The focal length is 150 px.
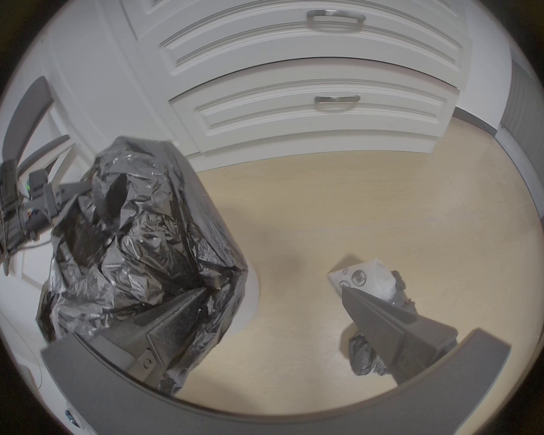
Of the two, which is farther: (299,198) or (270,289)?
(299,198)

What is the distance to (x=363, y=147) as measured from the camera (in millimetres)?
382

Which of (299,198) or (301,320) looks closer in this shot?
(301,320)

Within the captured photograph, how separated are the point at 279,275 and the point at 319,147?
368 mm

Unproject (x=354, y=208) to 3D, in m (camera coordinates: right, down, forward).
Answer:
(0.186, -0.021, 0.309)

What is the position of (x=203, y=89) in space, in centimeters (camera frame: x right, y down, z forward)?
(-15.7, -29.3, 25.0)

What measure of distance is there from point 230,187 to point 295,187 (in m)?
0.188

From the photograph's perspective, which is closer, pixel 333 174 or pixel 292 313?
pixel 292 313

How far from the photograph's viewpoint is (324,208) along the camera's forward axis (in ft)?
1.068

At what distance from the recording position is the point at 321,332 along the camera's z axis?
0.668 feet

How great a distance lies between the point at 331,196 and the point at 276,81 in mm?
289

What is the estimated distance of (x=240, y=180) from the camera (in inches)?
16.80

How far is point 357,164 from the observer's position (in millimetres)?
373

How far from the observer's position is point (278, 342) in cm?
21.0

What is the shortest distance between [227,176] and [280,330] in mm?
433

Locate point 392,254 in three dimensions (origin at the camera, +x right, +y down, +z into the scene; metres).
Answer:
(0.240, 0.073, 0.239)

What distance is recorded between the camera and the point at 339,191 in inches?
13.38

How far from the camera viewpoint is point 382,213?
0.287 meters

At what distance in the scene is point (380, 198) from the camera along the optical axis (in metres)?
0.306

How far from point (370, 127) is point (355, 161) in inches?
4.13

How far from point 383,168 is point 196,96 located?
52.7 cm
